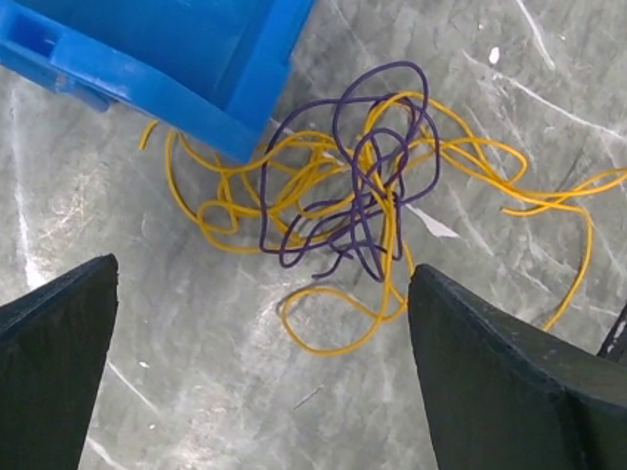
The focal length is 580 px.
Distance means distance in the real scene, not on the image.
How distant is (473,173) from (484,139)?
0.018 meters

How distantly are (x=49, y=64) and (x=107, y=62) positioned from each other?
0.045 feet

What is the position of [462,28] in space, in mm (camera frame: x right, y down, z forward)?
(71, -99, 275)

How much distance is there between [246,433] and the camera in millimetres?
277

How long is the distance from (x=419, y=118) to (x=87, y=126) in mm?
147

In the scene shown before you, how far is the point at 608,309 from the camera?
0.313 meters

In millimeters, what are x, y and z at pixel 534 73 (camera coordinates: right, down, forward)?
(109, -80, 286)

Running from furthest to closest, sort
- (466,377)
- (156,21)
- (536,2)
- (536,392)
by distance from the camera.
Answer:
(536,2) → (156,21) → (466,377) → (536,392)

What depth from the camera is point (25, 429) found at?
98 millimetres

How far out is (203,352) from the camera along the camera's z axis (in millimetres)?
267

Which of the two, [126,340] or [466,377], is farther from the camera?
[126,340]

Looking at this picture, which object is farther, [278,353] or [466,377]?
[278,353]

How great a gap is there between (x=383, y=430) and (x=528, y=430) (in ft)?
0.737

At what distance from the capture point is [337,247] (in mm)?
271

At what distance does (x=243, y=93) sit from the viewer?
202 millimetres

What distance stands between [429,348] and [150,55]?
179mm

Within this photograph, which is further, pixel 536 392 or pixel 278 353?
pixel 278 353

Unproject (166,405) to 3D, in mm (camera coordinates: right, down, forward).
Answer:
(-68, 78, 266)

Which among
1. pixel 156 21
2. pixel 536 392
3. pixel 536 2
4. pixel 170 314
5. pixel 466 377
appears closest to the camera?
pixel 536 392

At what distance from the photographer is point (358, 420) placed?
0.947ft

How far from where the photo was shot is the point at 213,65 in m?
0.249

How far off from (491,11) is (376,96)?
7.3cm

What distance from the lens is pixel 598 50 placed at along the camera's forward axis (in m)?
0.293
